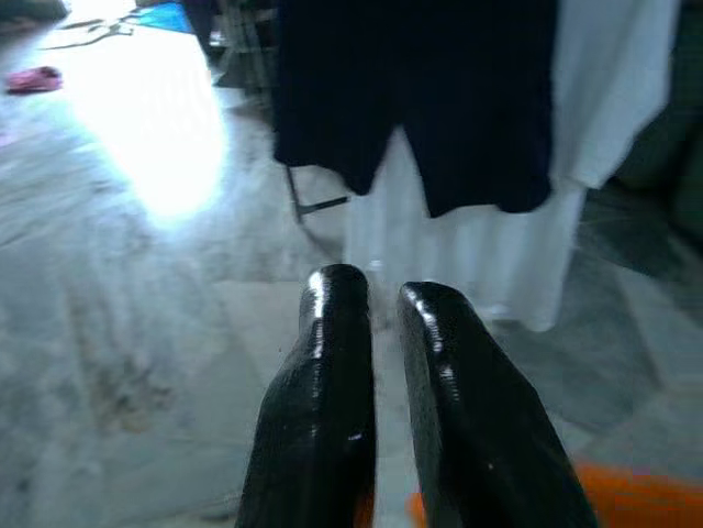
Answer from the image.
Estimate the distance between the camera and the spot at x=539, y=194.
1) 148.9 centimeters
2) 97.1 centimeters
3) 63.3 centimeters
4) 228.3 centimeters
3)
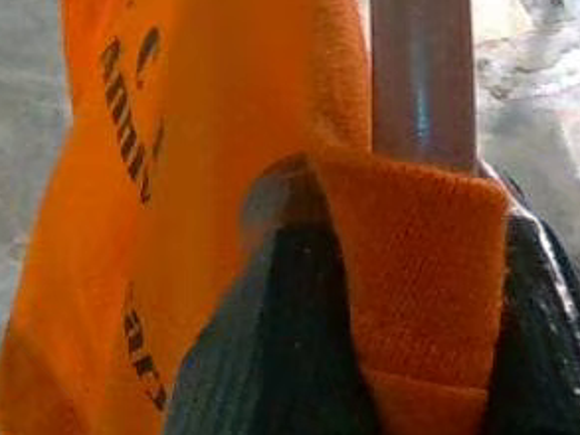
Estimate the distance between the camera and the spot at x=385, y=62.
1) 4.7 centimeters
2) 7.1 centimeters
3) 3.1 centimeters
2)
